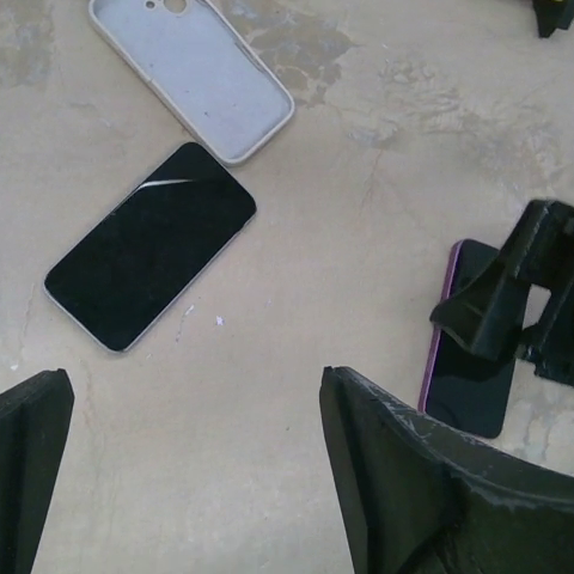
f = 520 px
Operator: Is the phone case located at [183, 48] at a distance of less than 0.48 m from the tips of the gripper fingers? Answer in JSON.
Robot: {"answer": true}
